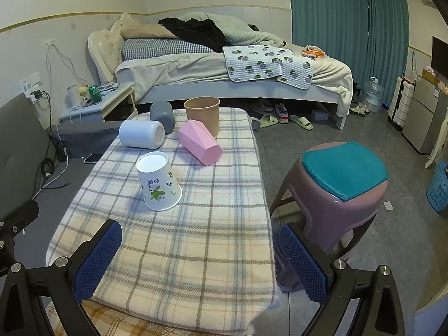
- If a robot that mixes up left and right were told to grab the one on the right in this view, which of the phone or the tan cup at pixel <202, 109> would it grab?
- The phone
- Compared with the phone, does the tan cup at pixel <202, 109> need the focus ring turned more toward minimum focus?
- Yes
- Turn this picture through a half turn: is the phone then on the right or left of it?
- Right
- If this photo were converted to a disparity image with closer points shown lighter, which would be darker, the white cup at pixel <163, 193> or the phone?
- The phone
